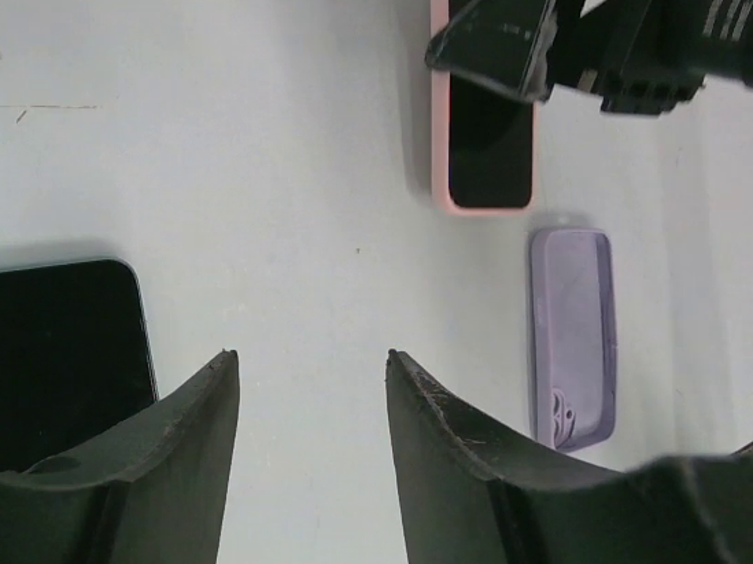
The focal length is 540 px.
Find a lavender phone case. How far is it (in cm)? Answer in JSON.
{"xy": [571, 260], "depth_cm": 37.1}
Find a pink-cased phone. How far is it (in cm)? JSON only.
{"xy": [483, 159], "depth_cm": 29.0}
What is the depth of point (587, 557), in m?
0.05
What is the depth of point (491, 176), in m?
0.29
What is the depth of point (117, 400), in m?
0.22
